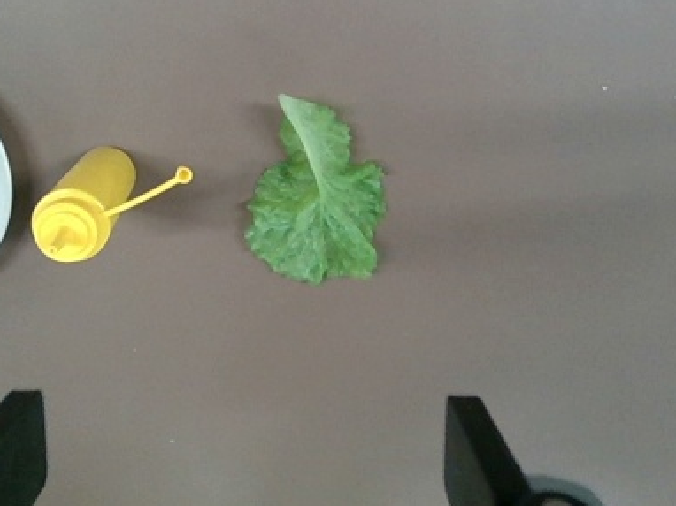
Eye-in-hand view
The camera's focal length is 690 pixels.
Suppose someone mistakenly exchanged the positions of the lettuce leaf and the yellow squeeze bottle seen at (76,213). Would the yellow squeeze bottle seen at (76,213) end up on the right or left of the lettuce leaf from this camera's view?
right

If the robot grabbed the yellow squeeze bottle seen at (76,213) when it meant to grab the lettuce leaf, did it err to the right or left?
left

